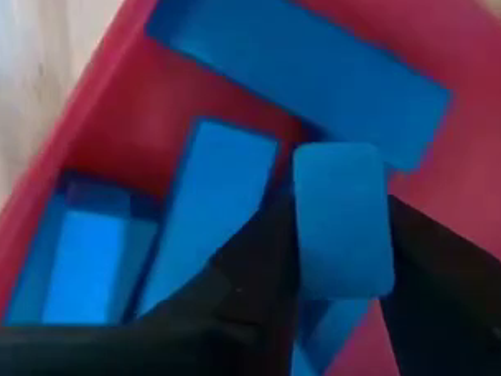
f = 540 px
Input: What is the true length of the blue block, not its size in pixels?
Output: ~24 mm
Input: need width of the blue block
Output: ~15 mm
Input: In this picture, how far from the camera is the blue block?
Output: ~82 mm
